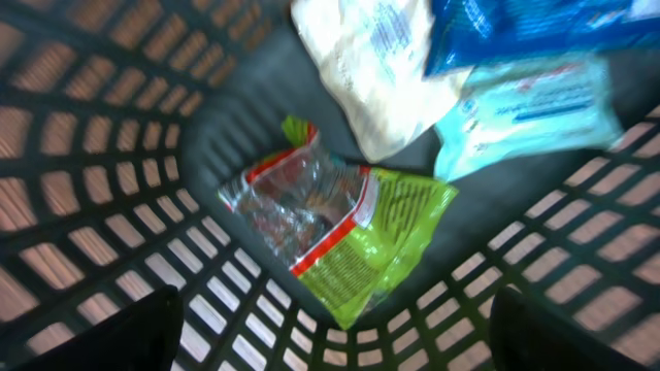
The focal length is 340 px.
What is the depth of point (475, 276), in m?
0.243
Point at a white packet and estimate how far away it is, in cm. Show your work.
Pixel: (363, 35)
Opposite edges: (326, 88), (430, 29)
Size in the image = √((430 − 326)² + (88 − 29)²) = 120 px
Physical size ≈ 8.0 cm
Distance = focal length × physical size ÷ size in the image = 340 × 8.0 ÷ 120 = 22.7 cm
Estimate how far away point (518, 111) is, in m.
0.229
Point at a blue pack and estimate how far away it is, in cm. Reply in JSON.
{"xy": [489, 31], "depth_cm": 18.7}
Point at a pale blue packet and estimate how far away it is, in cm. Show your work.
Pixel: (532, 109)
Opposite edges: (436, 130), (611, 93)
Size in the image = √((611 − 436)² + (130 − 93)²) = 179 px
Physical size ≈ 12.3 cm
Distance = focal length × physical size ÷ size in the image = 340 × 12.3 ÷ 179 = 23.4 cm
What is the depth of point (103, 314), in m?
0.154
